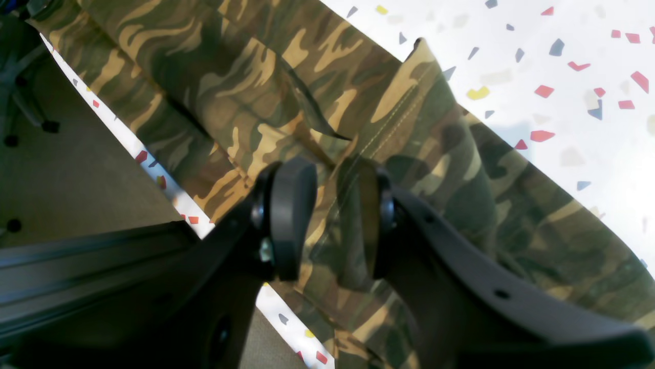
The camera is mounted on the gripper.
(1) I'd like to know the distance between the spot at column 186, row 49 and the spot at column 365, row 310. I need it in mm. Leave out the unit.
Solution: 234
(2) How far is the spot at column 186, row 49 from me, looking through this camera? I need it in mm. Leave out the unit.
Solution: 220
(3) Determine whether the spot at column 496, row 182 or the spot at column 254, row 119 is closer to the camera.
Solution: spot at column 496, row 182
